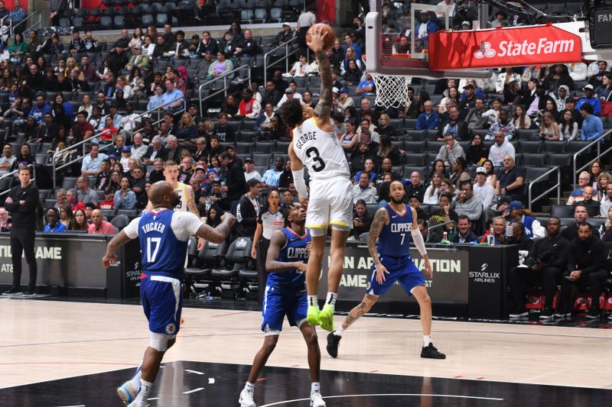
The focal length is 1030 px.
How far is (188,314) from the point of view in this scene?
15328 millimetres

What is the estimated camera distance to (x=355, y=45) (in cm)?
2211

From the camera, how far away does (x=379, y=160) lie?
1848 cm

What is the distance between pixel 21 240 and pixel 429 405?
10200mm

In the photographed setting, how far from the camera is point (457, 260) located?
48.3 ft

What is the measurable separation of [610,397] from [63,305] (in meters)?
9.80

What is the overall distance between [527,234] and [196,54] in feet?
40.0

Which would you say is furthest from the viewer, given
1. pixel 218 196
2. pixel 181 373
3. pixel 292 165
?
pixel 218 196

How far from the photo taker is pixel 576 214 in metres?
14.4

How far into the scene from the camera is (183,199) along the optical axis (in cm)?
1315

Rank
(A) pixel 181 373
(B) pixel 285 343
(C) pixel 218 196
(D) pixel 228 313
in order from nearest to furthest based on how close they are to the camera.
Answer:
(A) pixel 181 373
(B) pixel 285 343
(D) pixel 228 313
(C) pixel 218 196

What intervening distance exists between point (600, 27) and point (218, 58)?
13956 millimetres

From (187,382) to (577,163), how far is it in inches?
402

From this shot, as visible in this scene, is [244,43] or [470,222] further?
[244,43]

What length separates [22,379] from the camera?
10016 mm

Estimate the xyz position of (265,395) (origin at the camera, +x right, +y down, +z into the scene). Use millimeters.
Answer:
(-366, 1723, 9227)

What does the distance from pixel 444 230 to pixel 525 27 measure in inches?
166

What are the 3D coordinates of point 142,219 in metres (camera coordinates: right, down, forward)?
(-1.32, 0.13, 8.34)

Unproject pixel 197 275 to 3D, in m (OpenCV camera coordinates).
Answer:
(-1.78, 1.18, 16.97)

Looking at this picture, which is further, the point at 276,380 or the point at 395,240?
the point at 395,240

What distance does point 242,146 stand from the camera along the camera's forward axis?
69.2 feet

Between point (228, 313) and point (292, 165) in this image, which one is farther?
point (228, 313)

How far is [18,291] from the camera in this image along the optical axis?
17656 millimetres
